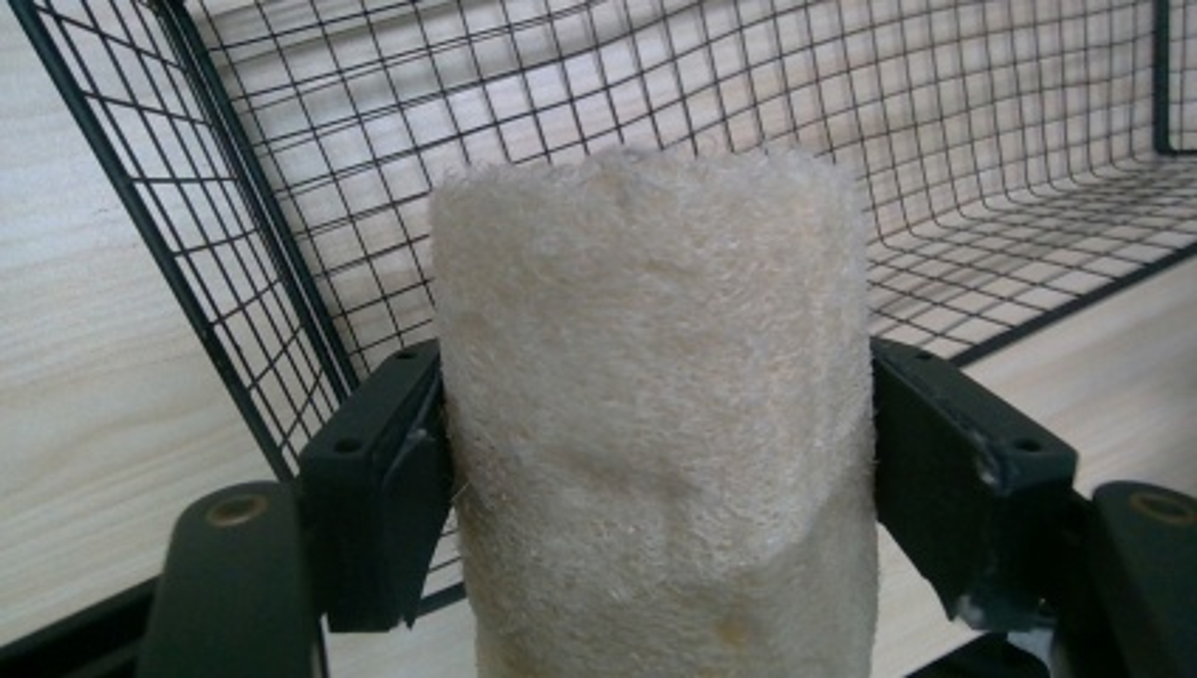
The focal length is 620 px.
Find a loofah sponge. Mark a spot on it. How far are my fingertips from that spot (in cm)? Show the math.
Where the fingertips would meet: pixel (651, 380), depth: about 11.4 cm
Loofah sponge: pixel (653, 314), depth: about 6.9 cm
Forward = object depth - fingertip depth = 6.9 - 11.4 = -4.5 cm
Right of the fingertips: about -0.3 cm
Down from the fingertips: about -1.0 cm
Straight-line distance = sqrt(forward^2 + right^2 + down^2) = sqrt((-4.5)^2 + (-0.3)^2 + (-1.0)^2) = 4.6 cm
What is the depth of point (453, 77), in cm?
18.5
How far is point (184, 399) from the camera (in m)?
0.18
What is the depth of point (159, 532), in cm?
18.8
